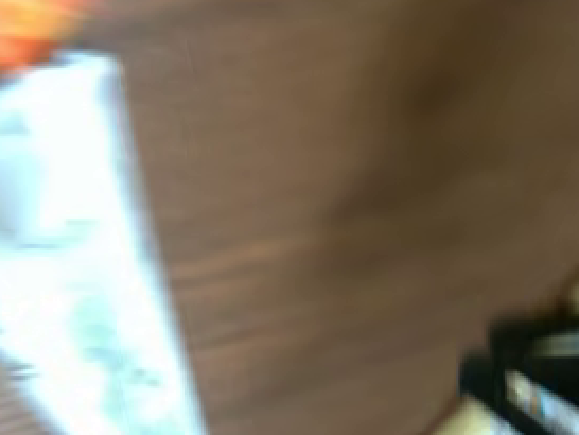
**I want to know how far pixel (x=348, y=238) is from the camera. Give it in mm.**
about 289 mm

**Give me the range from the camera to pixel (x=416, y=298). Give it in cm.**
about 32.7 cm

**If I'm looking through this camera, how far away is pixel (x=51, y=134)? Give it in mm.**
about 200 mm

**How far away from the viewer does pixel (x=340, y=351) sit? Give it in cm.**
about 31.3 cm

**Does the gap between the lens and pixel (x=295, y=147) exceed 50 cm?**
nope

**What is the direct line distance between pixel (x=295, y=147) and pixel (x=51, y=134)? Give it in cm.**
about 9.1 cm

